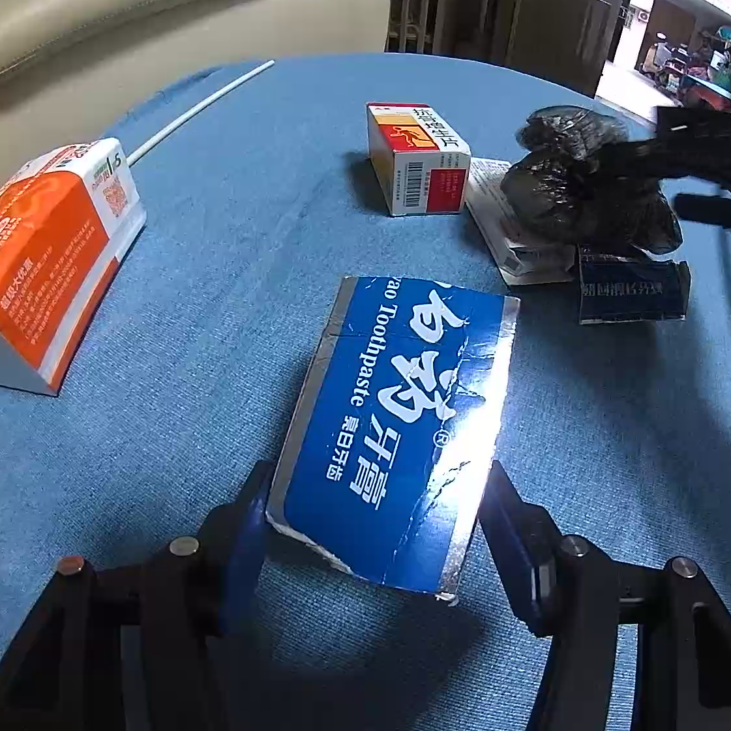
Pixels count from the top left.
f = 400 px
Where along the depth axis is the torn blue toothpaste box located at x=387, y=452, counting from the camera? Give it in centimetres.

9.5

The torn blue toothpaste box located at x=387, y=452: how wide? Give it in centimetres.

5.1

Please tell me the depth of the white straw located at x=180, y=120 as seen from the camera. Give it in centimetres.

31.8

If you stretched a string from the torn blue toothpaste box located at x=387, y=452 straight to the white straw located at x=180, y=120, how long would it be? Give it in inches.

16.0

